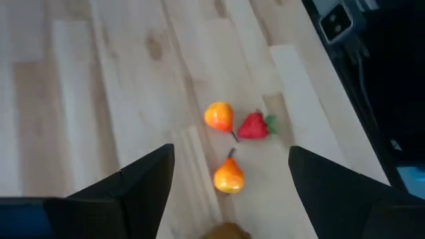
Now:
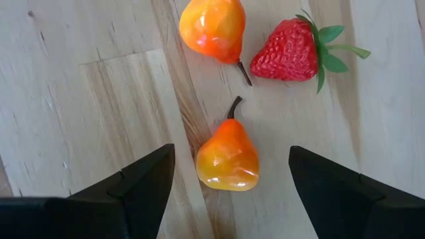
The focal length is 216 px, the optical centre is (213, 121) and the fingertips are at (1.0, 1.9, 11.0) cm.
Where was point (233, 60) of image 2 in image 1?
[229, 131]
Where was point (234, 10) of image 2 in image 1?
[228, 110]
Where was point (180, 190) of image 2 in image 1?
[205, 195]
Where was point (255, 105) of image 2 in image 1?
[241, 152]
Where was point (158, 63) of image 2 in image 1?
[194, 133]
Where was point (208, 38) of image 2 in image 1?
[217, 121]
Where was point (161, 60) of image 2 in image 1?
[195, 131]
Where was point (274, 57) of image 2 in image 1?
[247, 129]
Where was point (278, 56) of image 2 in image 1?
[249, 128]
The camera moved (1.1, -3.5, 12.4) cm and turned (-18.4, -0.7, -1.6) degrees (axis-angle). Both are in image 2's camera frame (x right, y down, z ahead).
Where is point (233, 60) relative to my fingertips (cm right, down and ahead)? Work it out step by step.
In image 1: (229, 131)
Lens distortion: small
Corrected for the turn = (229, 131) rotated by (18.4, 0.7, 1.6) degrees = (233, 61)
Parallax in y = 61 - 60 = 1 px, too small to triangulate
Depth ≈ 11.4 cm
Right of the camera = (x - centre x) · depth / focal length = (233 - 213) · 11.4 / 216 = 1.1 cm
Down from the camera = (y - centre y) · depth / focal length = (60 - 121) · 11.4 / 216 = -3.2 cm
Offset = (right, down, depth) - fingertips = (1.1, -3.2, 11.4) - (1.0, 1.9, 11.0) = (0.1, -5.1, 0.4) cm
If I closed now, would that point be between the fingertips? no
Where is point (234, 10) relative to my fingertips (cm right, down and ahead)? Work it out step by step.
In image 1: (228, 110)
Lens distortion: small
Corrected for the turn = (228, 110) rotated by (18.4, 0.7, 1.6) degrees = (233, 37)
Parallax in y = 37 - 10 = 27 px
Pixels from centre = 37 - 121 = -84 px
Depth = (focal length · move down - pixels from centre · move ahead) / parallax = (216 · (-3.5) - (-84) · 12.4) / 27 = (-756 - (-1041.6)) / 27 = 285.6 / 27 = 10.6 cm
Right of the camera = (x - centre x) · depth / focal length = (234 - 213) · 10.6 / 216 = 1.0 cm
Down from the camera = (y - centre y) · depth / focal length = (10 - 121) · 10.6 / 216 = -5.4 cm
Offset = (right, down, depth) - fingertips = (1.0, -5.4, 10.6) - (1.0, 1.9, 11.0) = (0.0, -7.3, -0.4) cm
If I closed now, would that point be between the fingertips? no
